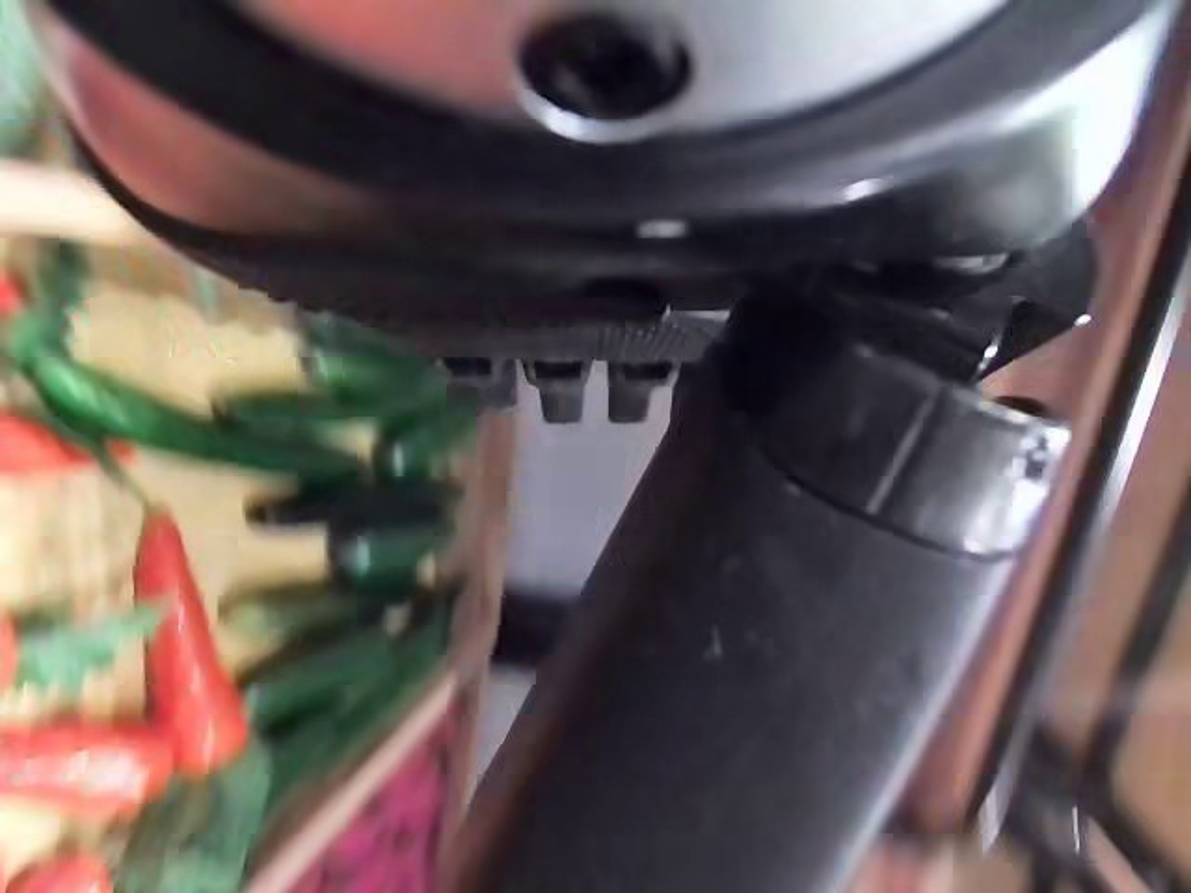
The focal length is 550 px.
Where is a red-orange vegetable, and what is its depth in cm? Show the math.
Location: (101, 758)
Edges: (83, 813), (88, 724)
Apparent size = √((88 - 83)² + (813 - 724)²) = 89 px
True size ≈ 3.9 cm
Depth = focal length · true size / apparent size = 550 · 3.9 / 89 = 24.1 cm
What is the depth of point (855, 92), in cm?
4.0
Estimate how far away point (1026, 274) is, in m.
0.055
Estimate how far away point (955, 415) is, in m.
0.050
